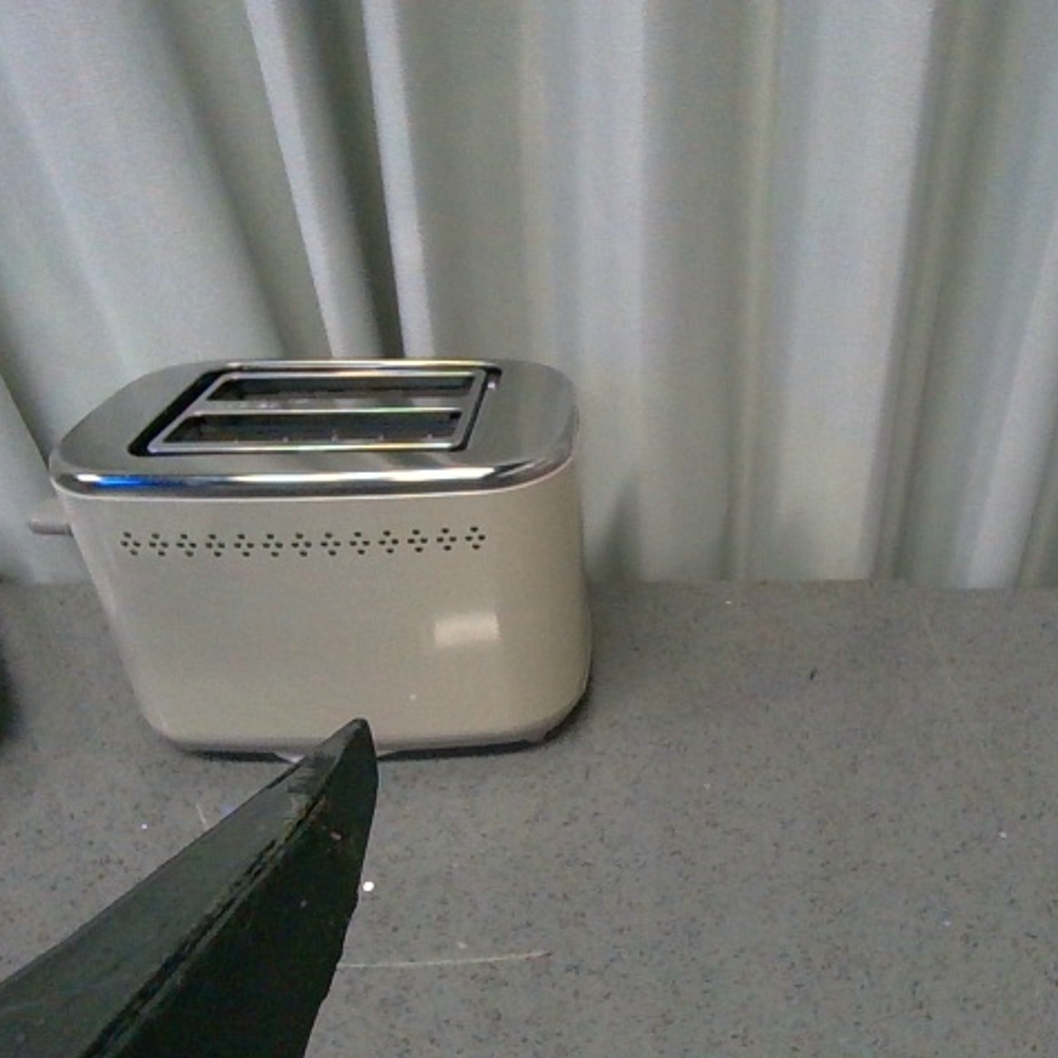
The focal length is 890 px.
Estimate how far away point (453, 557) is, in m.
0.422
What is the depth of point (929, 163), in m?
0.512
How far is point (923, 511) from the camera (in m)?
0.678
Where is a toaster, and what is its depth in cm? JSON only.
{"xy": [324, 544], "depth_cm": 41.2}
